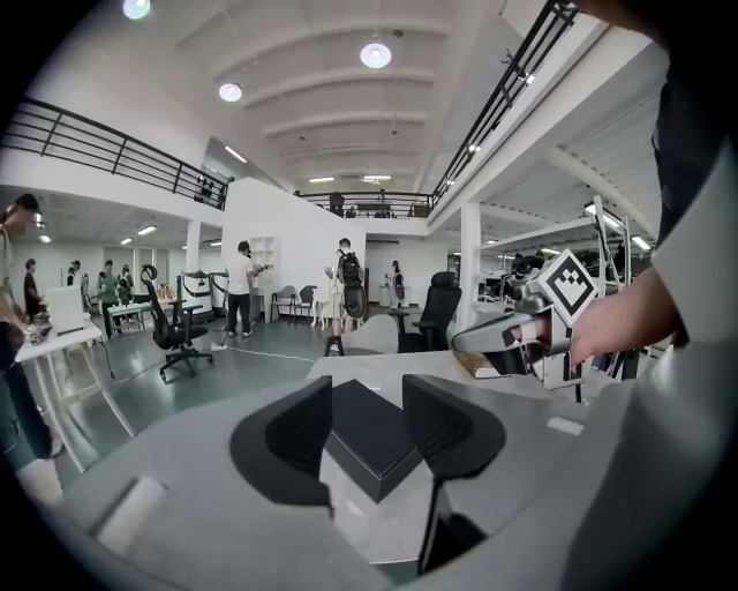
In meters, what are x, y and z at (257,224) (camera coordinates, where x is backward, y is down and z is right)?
(-3.734, -1.637, -2.726)

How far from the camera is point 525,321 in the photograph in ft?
0.585

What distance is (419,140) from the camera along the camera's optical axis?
5.173m

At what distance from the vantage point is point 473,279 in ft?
8.570

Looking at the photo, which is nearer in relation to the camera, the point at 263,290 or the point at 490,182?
the point at 490,182

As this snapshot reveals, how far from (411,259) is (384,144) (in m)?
4.685

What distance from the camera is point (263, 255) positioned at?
3686 millimetres

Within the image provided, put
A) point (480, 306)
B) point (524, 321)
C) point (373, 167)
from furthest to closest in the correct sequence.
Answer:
point (373, 167), point (480, 306), point (524, 321)

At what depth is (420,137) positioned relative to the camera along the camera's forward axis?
16.551ft

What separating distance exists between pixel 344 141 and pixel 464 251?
20.664ft

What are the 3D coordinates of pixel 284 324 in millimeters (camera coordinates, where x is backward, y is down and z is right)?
(-3395, 714, -1751)

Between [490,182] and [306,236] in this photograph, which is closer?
[490,182]

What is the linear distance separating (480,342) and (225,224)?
572.7cm

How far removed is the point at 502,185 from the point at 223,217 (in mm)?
6202

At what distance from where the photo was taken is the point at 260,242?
366.4cm

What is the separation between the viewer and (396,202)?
5.357m

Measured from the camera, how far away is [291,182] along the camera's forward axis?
717.7 cm

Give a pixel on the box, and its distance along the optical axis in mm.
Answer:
[369, 444], 217 mm
